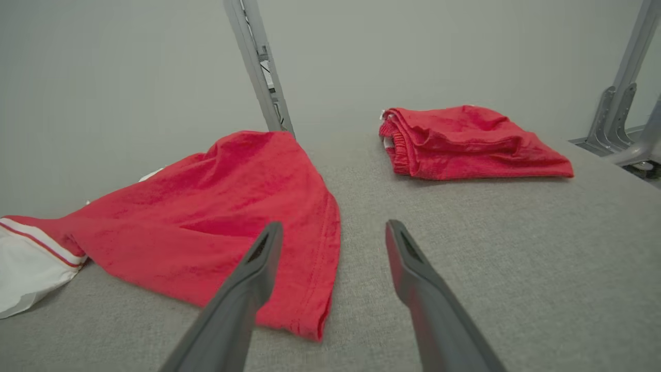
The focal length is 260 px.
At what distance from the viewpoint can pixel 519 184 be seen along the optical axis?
0.237m

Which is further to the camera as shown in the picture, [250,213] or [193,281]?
[250,213]

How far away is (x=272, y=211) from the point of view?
228mm

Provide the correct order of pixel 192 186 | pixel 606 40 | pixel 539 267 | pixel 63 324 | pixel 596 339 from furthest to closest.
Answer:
1. pixel 606 40
2. pixel 192 186
3. pixel 63 324
4. pixel 539 267
5. pixel 596 339

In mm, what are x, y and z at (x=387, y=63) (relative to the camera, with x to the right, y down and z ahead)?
(147, -371, 656)

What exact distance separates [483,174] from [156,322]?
30.4 centimetres

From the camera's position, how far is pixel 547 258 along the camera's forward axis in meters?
0.175

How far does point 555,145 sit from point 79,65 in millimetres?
959

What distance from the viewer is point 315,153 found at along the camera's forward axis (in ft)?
1.211

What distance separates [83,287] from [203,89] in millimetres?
569

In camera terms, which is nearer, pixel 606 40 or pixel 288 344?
pixel 288 344

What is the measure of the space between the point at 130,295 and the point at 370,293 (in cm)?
19.8

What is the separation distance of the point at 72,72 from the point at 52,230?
0.591 m

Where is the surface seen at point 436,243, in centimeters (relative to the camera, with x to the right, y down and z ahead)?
(8.3, 2.9, 19.8)

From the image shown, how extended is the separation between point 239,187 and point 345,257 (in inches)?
6.08

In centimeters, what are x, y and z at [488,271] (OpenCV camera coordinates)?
(10.9, 4.5, 17.4)

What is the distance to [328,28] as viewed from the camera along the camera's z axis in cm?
60.3

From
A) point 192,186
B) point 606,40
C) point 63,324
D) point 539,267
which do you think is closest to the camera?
point 539,267

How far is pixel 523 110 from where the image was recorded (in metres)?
0.753

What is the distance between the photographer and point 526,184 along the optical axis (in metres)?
0.236

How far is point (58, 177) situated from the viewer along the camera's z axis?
28.77 inches

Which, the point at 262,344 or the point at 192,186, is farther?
the point at 192,186

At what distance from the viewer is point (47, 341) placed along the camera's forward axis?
0.189 metres
